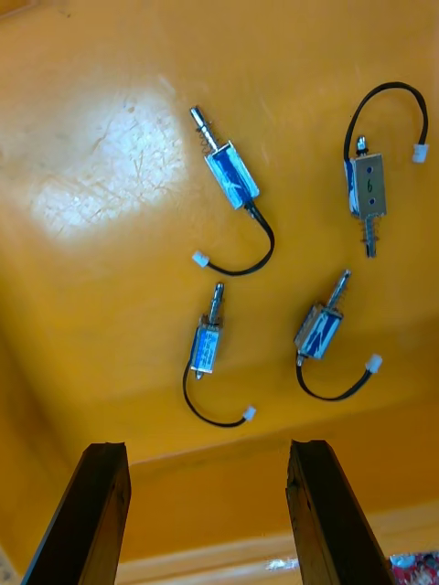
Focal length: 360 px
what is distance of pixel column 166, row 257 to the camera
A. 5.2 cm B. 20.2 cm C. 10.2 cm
B
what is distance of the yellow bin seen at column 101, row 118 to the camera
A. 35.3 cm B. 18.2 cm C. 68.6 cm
B
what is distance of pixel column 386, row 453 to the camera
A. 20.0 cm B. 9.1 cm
A
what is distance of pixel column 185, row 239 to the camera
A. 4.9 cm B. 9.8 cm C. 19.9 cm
C
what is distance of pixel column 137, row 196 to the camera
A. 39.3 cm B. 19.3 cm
B
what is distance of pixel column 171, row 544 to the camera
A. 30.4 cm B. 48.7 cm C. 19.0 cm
C
